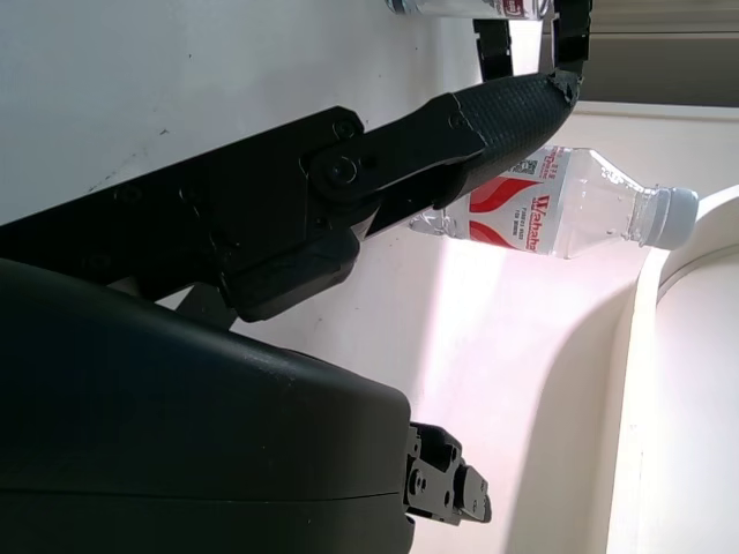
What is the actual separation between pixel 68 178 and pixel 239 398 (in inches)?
3.50

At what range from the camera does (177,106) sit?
13.8 centimetres

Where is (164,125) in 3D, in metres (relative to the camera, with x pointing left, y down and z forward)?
(0.064, -0.046, 0.135)

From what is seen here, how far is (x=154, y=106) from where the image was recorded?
131mm

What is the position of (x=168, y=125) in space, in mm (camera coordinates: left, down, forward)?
(64, -46, 136)

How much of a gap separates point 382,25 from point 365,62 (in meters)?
0.031

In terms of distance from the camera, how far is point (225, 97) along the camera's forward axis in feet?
0.512

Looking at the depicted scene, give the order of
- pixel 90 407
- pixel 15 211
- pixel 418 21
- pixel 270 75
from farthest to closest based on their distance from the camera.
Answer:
pixel 418 21, pixel 270 75, pixel 15 211, pixel 90 407

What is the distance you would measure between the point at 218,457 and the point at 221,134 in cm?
12.7

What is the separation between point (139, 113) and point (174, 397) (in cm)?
10.4

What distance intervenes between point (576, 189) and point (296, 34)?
0.158 meters

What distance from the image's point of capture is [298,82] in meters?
0.193

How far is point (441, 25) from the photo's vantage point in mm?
348

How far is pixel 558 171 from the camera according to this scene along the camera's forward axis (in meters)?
0.237

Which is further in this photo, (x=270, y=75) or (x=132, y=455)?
(x=270, y=75)

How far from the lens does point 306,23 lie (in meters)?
0.192

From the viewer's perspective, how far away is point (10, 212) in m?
0.102

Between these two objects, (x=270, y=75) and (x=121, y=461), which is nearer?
(x=121, y=461)

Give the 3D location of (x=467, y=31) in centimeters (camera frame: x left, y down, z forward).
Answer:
(-8.0, -22.5, 41.1)

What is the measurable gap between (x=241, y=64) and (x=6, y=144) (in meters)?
0.084

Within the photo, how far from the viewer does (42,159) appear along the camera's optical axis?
4.17 inches

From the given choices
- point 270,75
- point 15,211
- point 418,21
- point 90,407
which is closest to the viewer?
point 90,407

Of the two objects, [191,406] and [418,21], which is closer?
[191,406]
